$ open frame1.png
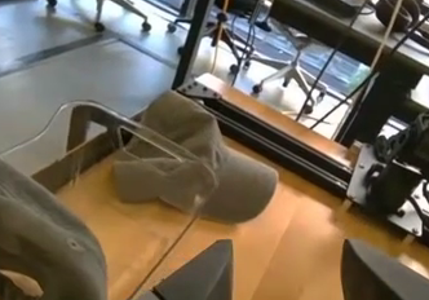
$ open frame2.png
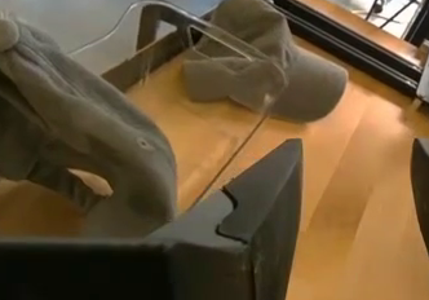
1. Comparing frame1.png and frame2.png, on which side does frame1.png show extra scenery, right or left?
right
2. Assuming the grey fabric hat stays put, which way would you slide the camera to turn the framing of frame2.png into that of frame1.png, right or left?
right
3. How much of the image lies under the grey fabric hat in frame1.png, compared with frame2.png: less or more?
less
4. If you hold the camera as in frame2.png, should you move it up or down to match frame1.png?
up
